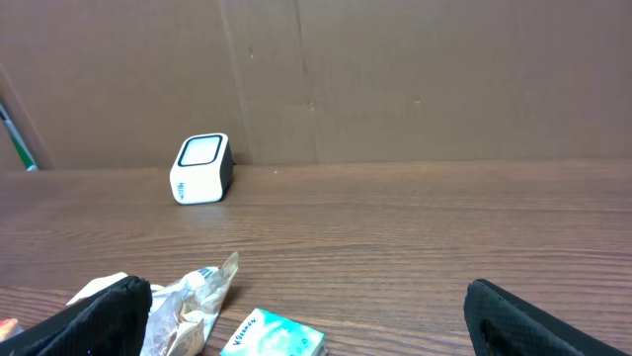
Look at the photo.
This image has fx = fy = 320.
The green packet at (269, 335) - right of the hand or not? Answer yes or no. no
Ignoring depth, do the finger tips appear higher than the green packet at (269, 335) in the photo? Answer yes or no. yes
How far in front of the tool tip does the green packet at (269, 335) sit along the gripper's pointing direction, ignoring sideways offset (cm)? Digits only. 11.4
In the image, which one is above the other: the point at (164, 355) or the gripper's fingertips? the gripper's fingertips
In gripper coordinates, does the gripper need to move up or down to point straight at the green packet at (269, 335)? down
